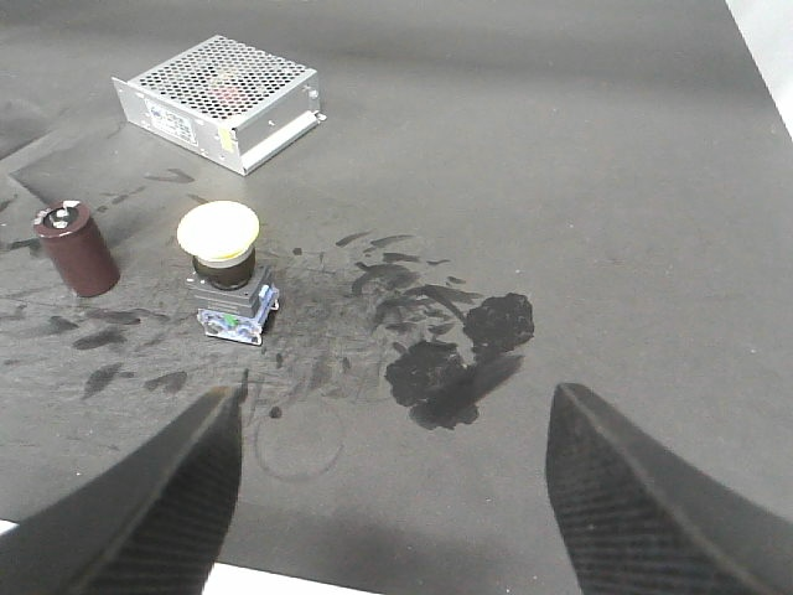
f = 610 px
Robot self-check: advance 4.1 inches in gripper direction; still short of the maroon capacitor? yes
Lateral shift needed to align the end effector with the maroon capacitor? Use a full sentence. The sideways correction needed to align the end effector with the maroon capacitor is 6.9 inches to the left.
